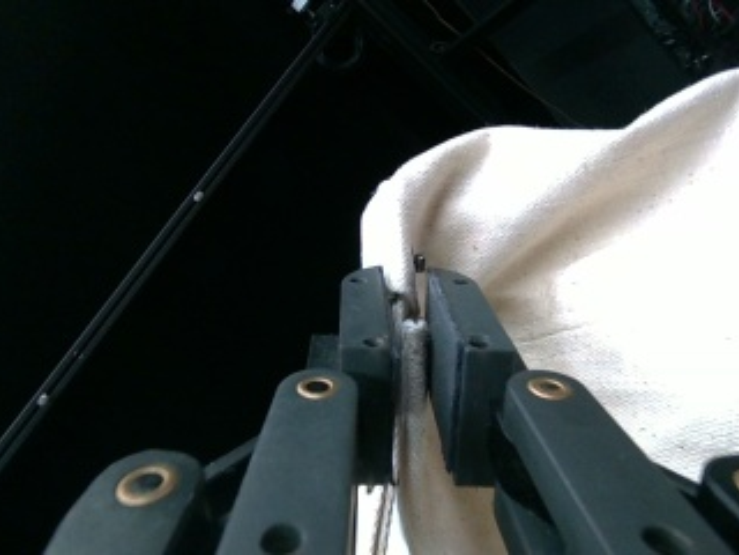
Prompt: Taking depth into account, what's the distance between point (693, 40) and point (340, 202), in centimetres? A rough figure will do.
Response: 113 cm

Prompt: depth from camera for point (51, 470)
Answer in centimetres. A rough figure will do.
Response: 101 cm

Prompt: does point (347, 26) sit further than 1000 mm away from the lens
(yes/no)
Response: Yes

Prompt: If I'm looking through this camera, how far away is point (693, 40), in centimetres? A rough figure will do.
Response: 144 cm

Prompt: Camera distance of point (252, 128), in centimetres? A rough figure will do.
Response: 120 cm

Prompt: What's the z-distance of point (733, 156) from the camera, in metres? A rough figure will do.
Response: 0.17 m

